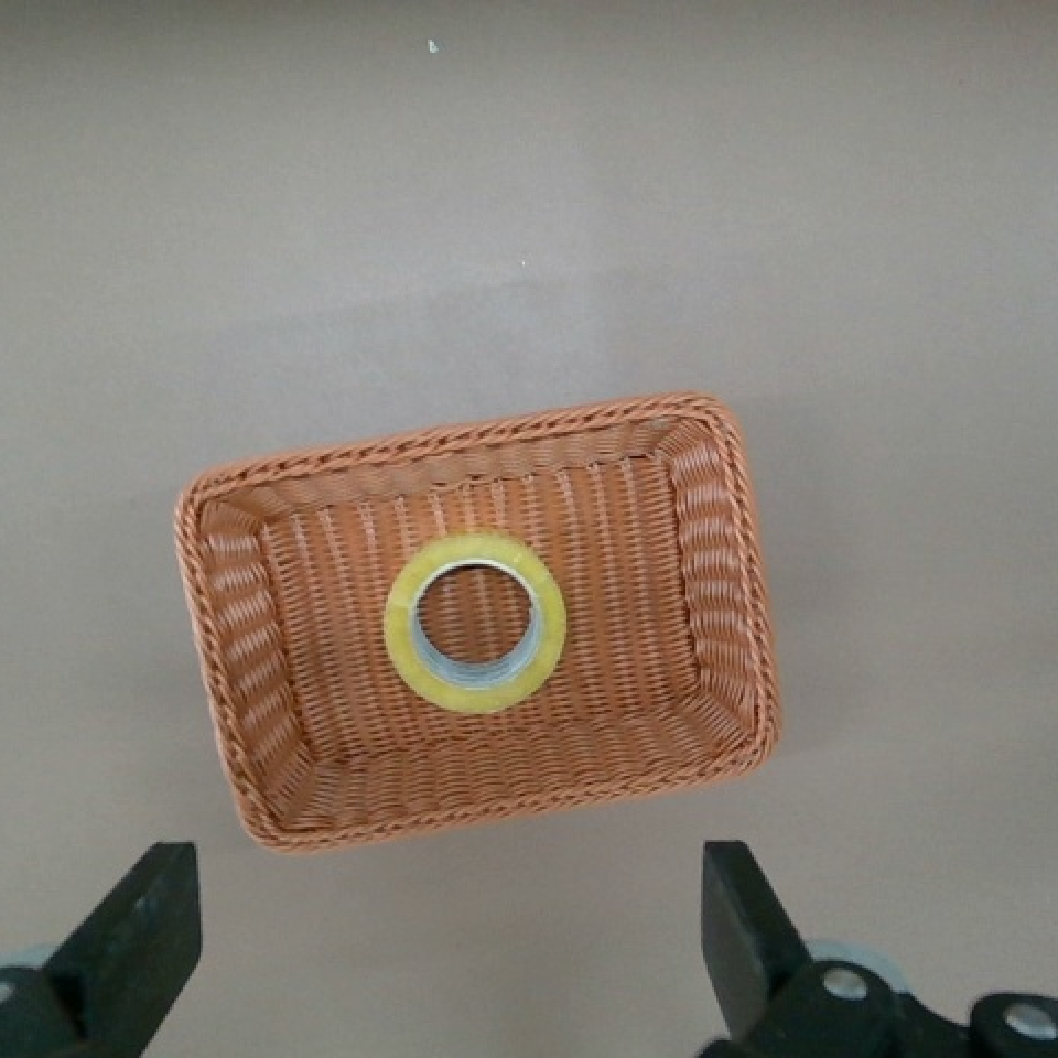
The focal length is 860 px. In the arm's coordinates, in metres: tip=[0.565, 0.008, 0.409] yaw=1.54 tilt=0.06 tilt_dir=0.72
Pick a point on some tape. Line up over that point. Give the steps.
Tape: at (477, 624)
Where the gripper would land: (466, 557)
Gap right in the picture ≈ 0.006 m
Gap up in the picture ≈ -0.050 m
Picture right, in the arm's axes = (cos(yaw), sin(yaw)) = (cos(1.54), sin(1.54)) = (0.031, 1.000)
Picture up, in the arm's axes = (-sin(yaw), cos(yaw)) = (-1.000, 0.031)
Move = gap right × picture right + gap up × picture up = 0.006 × (0.031, 1.000) + (-0.050) × (-1.000, 0.031) = (0.050, 0.004) m
New position = tip + move = (0.565, 0.008) + (0.050, 0.004) = (0.615, 0.012) m
Length of the move = √(0.050² + 0.004²) = 0.050 m
Lined up before the move (within 0.02 m)? 0.050 ≥ 0.02, so no
